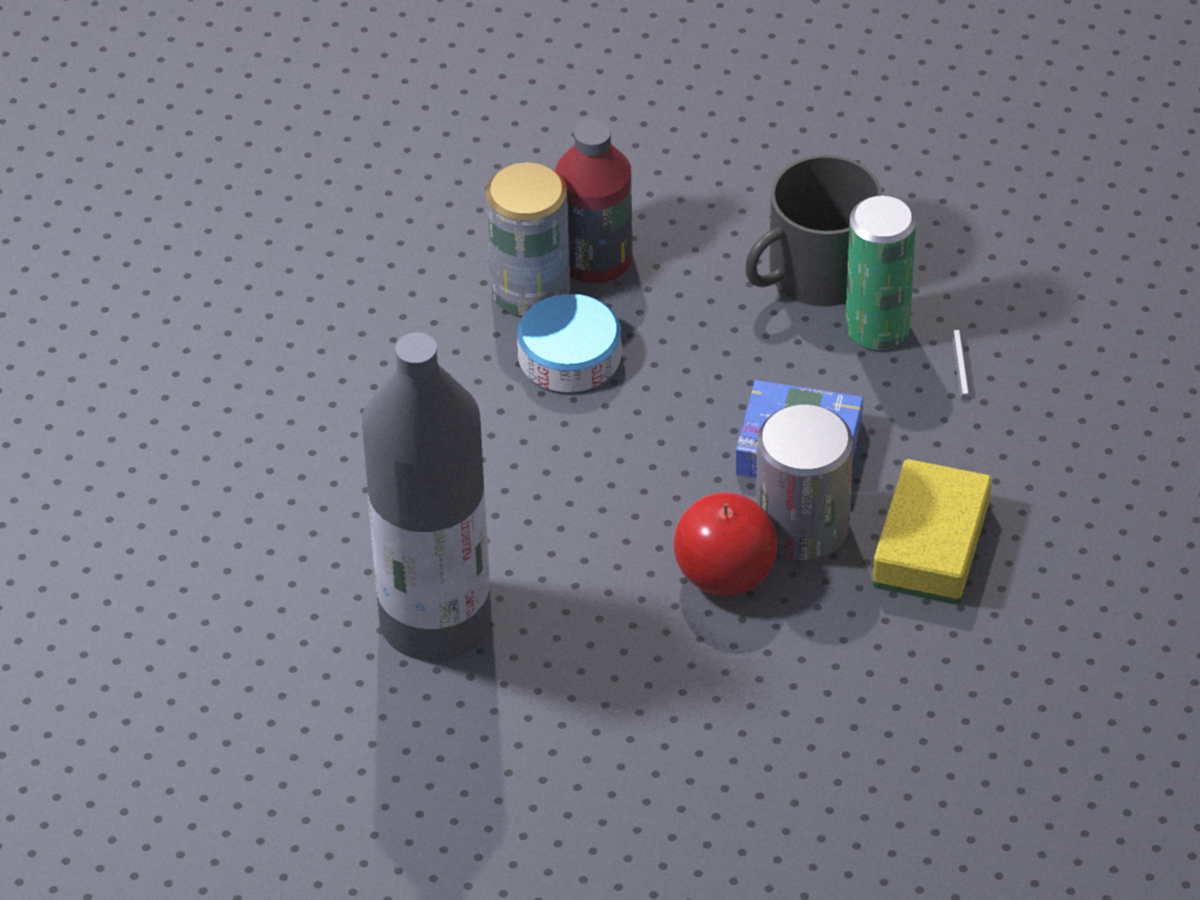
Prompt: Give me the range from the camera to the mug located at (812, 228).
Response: 3.61 m.

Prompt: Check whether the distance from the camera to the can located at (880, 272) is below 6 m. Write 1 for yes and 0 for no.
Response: 1

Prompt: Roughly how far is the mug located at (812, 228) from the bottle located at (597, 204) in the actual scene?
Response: 0.21 m.

